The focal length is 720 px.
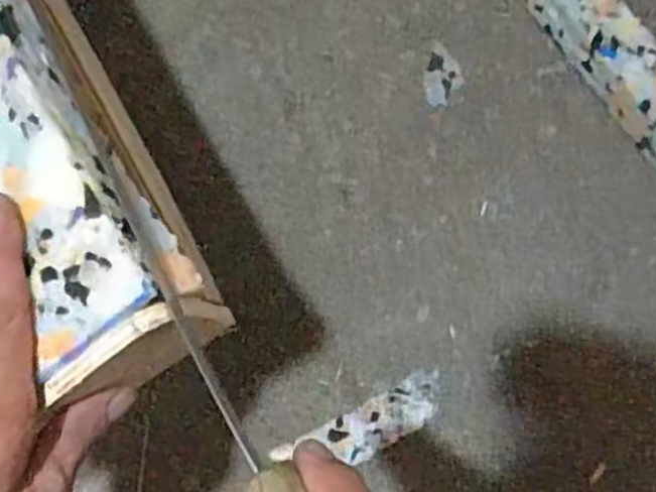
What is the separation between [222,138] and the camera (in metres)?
0.58

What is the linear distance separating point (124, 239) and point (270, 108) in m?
0.33

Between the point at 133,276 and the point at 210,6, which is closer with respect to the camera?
the point at 133,276

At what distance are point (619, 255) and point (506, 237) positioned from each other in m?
0.09

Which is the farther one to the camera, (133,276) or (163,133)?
(163,133)

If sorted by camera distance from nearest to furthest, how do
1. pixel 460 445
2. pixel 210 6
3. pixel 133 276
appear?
pixel 133 276
pixel 460 445
pixel 210 6

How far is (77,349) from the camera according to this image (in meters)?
0.28

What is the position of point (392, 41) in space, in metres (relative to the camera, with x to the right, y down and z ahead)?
(0.051, -0.162, 0.571)

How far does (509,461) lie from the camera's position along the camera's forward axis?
531mm

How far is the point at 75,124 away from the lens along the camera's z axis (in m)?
0.28

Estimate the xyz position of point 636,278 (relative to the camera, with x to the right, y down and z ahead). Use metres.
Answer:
(0.231, 0.025, 0.532)

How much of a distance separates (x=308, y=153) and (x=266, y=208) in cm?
5.4

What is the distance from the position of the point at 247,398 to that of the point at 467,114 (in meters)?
0.28

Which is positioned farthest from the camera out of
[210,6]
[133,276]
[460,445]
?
[210,6]

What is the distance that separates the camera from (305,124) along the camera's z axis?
0.57 metres

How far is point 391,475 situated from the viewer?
1.754 ft

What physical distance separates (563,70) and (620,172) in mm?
90

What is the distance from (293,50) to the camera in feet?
1.91

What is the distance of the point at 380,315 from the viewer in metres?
0.56

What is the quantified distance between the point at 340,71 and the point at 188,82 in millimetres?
121

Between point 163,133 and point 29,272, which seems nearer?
point 29,272

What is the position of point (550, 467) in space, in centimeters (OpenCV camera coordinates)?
(16.5, 16.4, 53.0)

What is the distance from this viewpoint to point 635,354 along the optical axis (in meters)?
0.53
